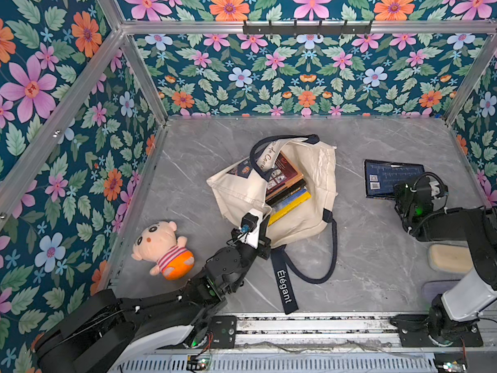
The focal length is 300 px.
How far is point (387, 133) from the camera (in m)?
1.180
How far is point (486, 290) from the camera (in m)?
0.520
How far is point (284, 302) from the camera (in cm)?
79.6
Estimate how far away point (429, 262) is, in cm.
84.7
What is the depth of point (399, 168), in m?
1.039
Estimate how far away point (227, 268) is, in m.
0.609
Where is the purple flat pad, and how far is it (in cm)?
(430, 289), 78.7 cm
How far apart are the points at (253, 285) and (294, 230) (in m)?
0.186
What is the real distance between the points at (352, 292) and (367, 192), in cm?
30.9
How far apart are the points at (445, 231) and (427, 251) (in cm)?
29.9
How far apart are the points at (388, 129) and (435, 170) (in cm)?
23.8
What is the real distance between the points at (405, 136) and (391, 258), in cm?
49.4
